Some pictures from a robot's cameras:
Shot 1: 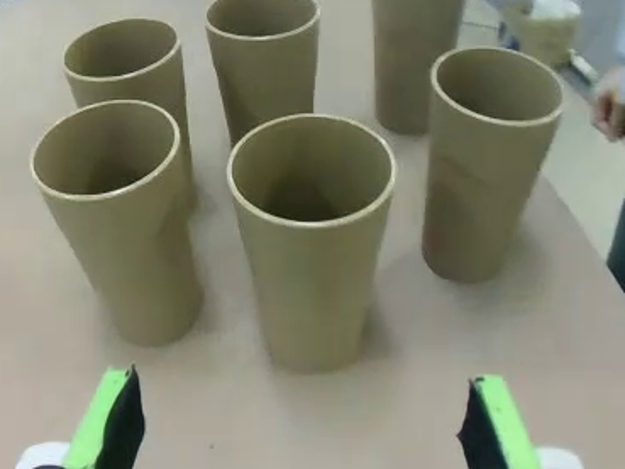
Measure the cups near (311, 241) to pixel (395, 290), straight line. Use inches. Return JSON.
{"answer_in": 7.1}
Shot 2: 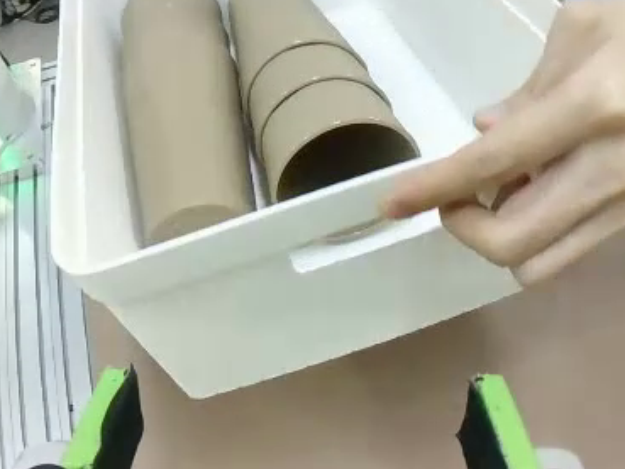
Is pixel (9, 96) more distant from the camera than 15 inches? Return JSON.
{"answer": true}
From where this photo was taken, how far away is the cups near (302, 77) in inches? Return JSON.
{"answer_in": 13.2}
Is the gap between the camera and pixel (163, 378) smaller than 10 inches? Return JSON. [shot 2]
{"answer": false}
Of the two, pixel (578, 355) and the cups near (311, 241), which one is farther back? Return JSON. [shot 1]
{"answer": "pixel (578, 355)"}
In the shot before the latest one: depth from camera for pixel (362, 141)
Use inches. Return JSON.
{"answer_in": 13.1}
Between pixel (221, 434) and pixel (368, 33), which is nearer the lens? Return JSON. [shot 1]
{"answer": "pixel (221, 434)"}
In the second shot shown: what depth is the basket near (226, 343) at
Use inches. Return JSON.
{"answer_in": 11.6}
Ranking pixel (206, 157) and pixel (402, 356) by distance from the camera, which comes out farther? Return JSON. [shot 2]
{"answer": "pixel (402, 356)"}
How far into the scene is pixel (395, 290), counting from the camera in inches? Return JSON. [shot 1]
{"answer_in": 17.8}
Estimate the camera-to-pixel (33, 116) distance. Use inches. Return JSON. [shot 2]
{"answer_in": 33.2}
